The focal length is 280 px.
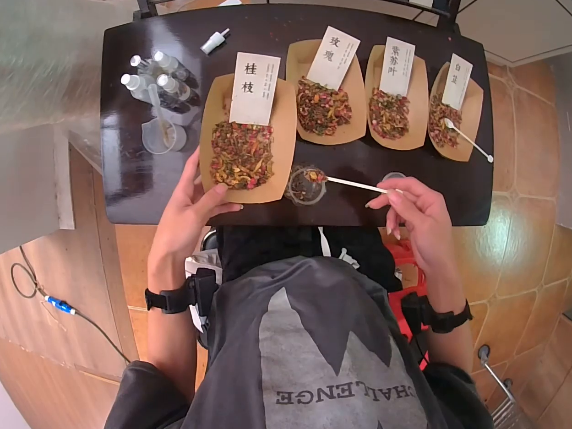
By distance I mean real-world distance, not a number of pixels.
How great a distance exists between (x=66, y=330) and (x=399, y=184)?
1.739m

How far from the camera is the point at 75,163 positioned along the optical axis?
3.102 feet

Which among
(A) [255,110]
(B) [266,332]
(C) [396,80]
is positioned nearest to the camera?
(B) [266,332]

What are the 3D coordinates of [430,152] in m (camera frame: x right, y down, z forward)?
(0.262, -0.108, 0.444)

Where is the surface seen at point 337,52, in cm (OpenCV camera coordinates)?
(9.2, -25.2, 38.6)

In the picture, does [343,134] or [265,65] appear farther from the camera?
[343,134]

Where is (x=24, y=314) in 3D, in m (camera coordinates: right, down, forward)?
(-1.613, 0.653, 1.105)

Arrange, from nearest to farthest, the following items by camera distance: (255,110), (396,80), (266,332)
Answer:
(266,332)
(255,110)
(396,80)

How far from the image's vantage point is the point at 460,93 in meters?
0.415

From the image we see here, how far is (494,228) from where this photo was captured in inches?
43.18

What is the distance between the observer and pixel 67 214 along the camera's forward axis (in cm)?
99.9

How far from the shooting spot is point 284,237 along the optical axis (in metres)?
0.480

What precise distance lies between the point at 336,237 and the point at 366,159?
0.167 m

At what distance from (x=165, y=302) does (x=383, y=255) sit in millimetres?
413

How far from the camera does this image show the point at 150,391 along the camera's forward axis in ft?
0.855

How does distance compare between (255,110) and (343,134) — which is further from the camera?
(343,134)

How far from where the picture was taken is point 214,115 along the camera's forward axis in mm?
342

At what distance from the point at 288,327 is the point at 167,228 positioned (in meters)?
0.185

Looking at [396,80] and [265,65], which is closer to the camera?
[265,65]

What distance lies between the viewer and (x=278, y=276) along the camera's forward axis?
1.289 ft

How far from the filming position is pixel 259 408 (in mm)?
198

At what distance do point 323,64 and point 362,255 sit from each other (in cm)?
33.5

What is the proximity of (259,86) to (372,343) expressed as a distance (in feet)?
1.110
